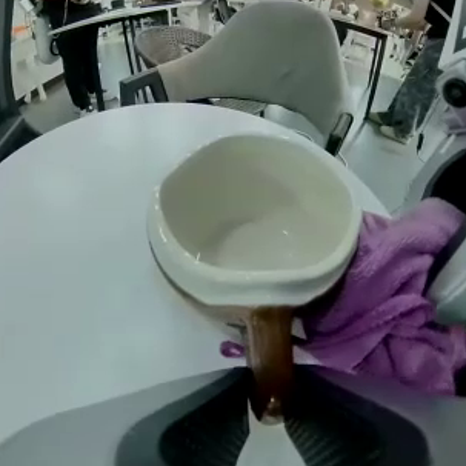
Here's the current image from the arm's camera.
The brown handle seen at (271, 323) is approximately 19mm in width.
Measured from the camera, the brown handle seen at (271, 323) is 95mm away.
